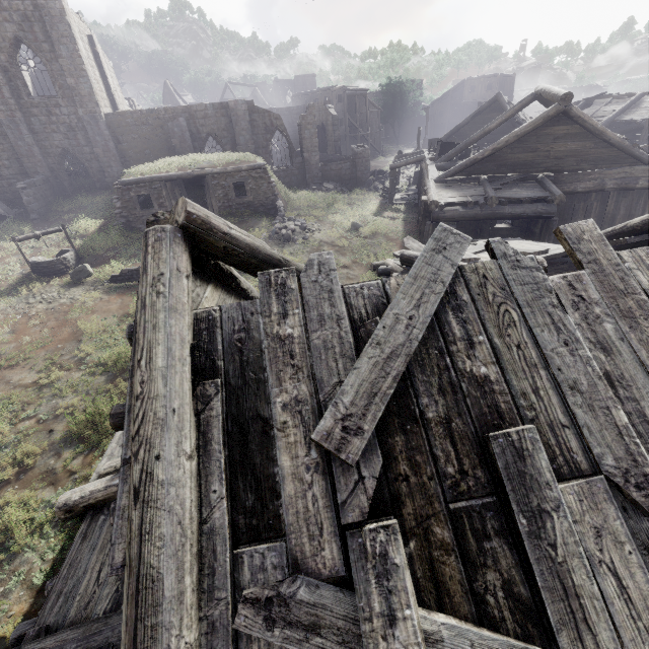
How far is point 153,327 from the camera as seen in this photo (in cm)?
271

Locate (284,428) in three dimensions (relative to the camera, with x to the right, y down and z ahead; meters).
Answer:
(-0.32, 0.84, 2.63)

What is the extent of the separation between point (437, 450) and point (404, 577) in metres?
0.87

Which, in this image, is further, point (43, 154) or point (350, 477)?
point (43, 154)

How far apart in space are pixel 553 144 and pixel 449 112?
169ft

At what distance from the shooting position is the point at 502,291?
3104 mm

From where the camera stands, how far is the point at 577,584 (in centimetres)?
212

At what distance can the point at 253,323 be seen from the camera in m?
3.03

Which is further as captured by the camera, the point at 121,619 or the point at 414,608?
the point at 121,619

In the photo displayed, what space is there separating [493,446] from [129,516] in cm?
265

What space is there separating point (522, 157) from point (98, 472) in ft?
56.8

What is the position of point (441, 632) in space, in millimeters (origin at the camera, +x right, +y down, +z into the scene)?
(739, 1941, 2047)

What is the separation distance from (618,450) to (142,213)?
73.3 ft

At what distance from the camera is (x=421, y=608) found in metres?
2.14

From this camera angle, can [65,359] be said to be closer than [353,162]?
Yes

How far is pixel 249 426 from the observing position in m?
2.66

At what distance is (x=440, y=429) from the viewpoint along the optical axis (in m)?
2.61

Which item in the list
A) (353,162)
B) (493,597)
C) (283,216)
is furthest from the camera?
(353,162)

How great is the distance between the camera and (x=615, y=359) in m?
2.81

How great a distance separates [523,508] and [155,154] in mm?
30080

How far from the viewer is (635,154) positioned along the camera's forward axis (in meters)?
12.7

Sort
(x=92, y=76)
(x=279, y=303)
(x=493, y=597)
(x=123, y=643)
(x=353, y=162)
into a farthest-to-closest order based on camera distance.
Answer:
(x=353, y=162) → (x=92, y=76) → (x=279, y=303) → (x=493, y=597) → (x=123, y=643)

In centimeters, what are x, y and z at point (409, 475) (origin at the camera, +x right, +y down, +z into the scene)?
(65, 115, 248)
